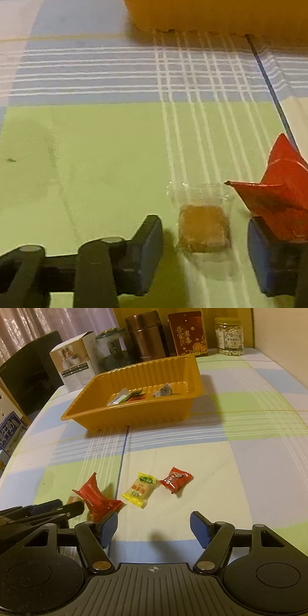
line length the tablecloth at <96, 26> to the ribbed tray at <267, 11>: 13.5 centimetres.
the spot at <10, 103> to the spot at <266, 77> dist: 17.9 centimetres.
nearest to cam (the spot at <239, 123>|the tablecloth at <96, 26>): The spot at <239, 123>.
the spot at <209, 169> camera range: 20.5 centimetres.
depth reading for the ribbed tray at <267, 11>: 25.4 centimetres.
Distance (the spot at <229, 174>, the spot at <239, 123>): 4.0 centimetres.
